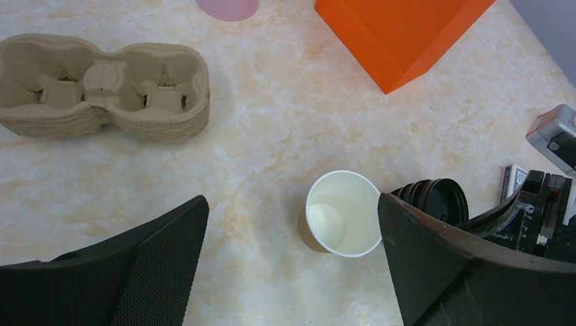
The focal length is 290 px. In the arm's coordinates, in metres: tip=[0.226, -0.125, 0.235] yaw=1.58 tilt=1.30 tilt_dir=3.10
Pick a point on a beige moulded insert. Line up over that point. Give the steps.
Beige moulded insert: pixel (161, 75)
Where the gripper would land: (253, 255)
Gap right in the picture ≈ -0.128 m
Gap up in the picture ≈ 0.197 m
Picture right, in the arm's axes = (cos(yaw), sin(yaw)) = (cos(1.58), sin(1.58)) = (-0.009, 1.000)
Picture up, in the arm's axes = (-sin(yaw), cos(yaw)) = (-1.000, -0.009)
Move = gap right × picture right + gap up × picture up = -0.128 × (-0.009, 1.000) + 0.197 × (-1.000, -0.009) = (-0.196, -0.130) m
New position = tip + move = (0.226, -0.125) + (-0.196, -0.130) = (0.030, -0.255) m
Length of the move = √((-0.196)² + (-0.130)²) = 0.235 m
Already lined up (within 0.02 m)? 0.235 ≥ 0.02, so no
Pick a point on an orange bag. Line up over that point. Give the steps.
Orange bag: pixel (397, 33)
Where the gripper would land: (253, 255)
Gap right in the picture ≈ 0.177 m
Gap up in the picture ≈ 0.296 m
Picture right, in the arm's axes = (cos(yaw), sin(yaw)) = (cos(1.58), sin(1.58)) = (-0.009, 1.000)
Picture up, in the arm's axes = (-sin(yaw), cos(yaw)) = (-1.000, -0.009)
Move = gap right × picture right + gap up × picture up = 0.177 × (-0.009, 1.000) + 0.296 × (-1.000, -0.009) = (-0.298, 0.174) m
New position = tip + move = (0.226, -0.125) + (-0.298, 0.174) = (-0.072, 0.049) m
Length of the move = √((-0.298)² + 0.174²) = 0.345 m
Already lined up (within 0.02 m)? 0.345 ≥ 0.02, so no
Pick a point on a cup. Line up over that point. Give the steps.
Cup: pixel (339, 225)
Where the gripper would land: (253, 255)
Gap right in the picture ≈ 0.108 m
Gap up in the picture ≈ 0.040 m
Picture right, in the arm's axes = (cos(yaw), sin(yaw)) = (cos(1.58), sin(1.58)) = (-0.009, 1.000)
Picture up, in the arm's axes = (-sin(yaw), cos(yaw)) = (-1.000, -0.009)
Move = gap right × picture right + gap up × picture up = 0.108 × (-0.009, 1.000) + 0.040 × (-1.000, -0.009) = (-0.041, 0.108) m
New position = tip + move = (0.226, -0.125) + (-0.041, 0.108) = (0.185, -0.017) m
Length of the move = √((-0.041)² + 0.108²) = 0.116 m
Already lined up (within 0.02 m)? 0.116 ≥ 0.02, so no
